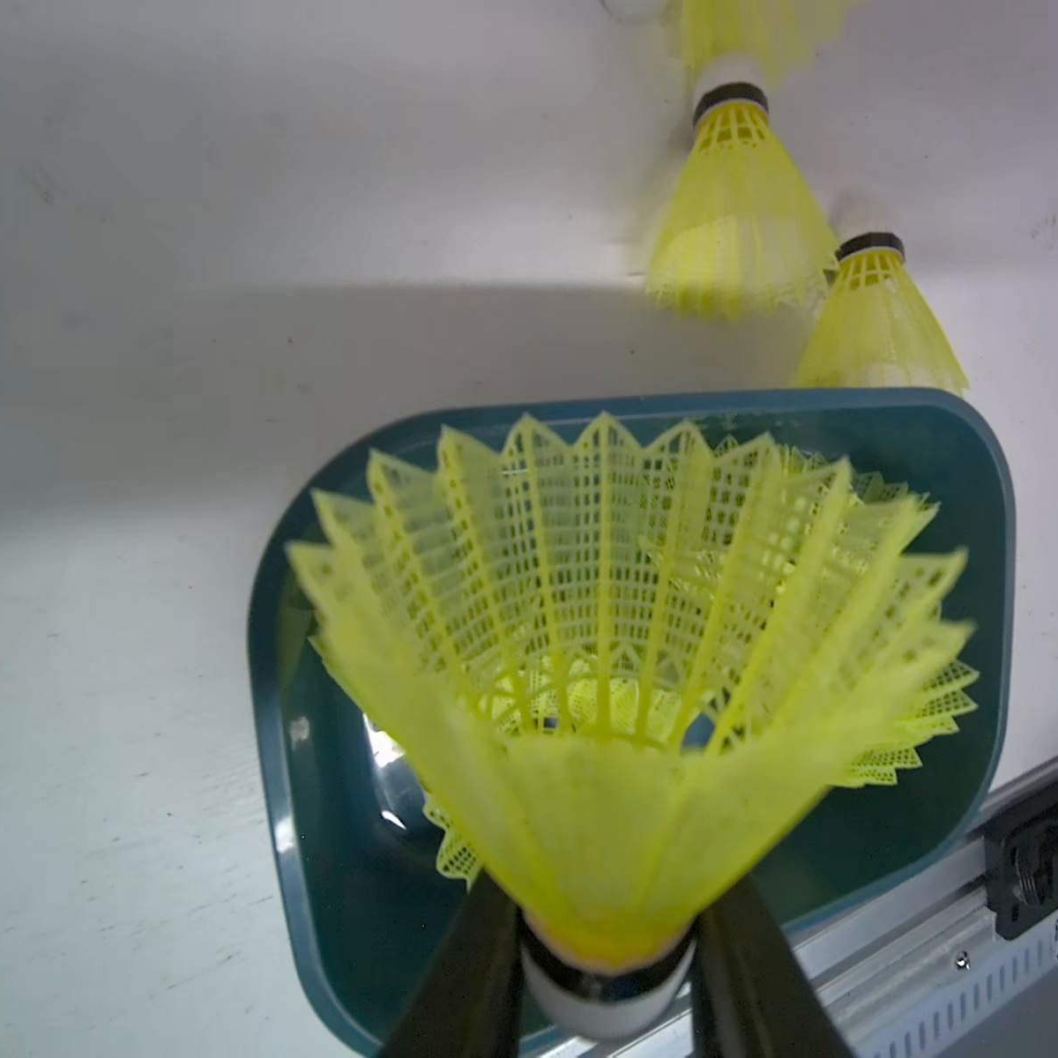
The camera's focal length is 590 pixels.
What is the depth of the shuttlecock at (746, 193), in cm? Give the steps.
True size ≈ 4.8 cm
Edges: (680, 176), (824, 215)
Size in pixels = √((824 - 680)² + (215 - 176)²) = 149 px
Depth = focal length × true size / size in pixels = 590 × 4.8 / 149 = 19.0 cm
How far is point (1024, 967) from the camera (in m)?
0.359
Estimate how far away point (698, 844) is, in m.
0.068
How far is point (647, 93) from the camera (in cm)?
20.8
